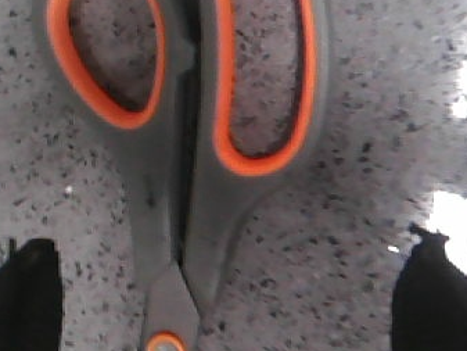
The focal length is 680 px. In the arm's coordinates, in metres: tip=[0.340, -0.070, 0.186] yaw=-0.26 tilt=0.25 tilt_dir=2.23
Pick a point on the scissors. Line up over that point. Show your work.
Scissors: pixel (193, 186)
Going straight down, the gripper lands at: (273, 177)
Gap right in the image ≈ -0.020 m
Gap up in the image ≈ -0.005 m
Image right, in the arm's axes = (cos(yaw), sin(yaw)) = (cos(-0.26), sin(-0.26)) = (0.966, -0.257)
Image up, in the arm's axes = (-sin(yaw), cos(yaw)) = (0.257, 0.966)
Move = gap right × image right + gap up × image up = -0.020 × (0.966, -0.257) + (-0.005) × (0.257, 0.966) = (-0.021, 0.000) m
New position = tip + move = (0.340, -0.070) + (-0.021, 0.000) = (0.319, -0.070) m
Length of the move = √((-0.021)² + 0.000²) = 0.021 m
Lined up to begin with (within 0.02 m)? 0.021 ≥ 0.02, so no
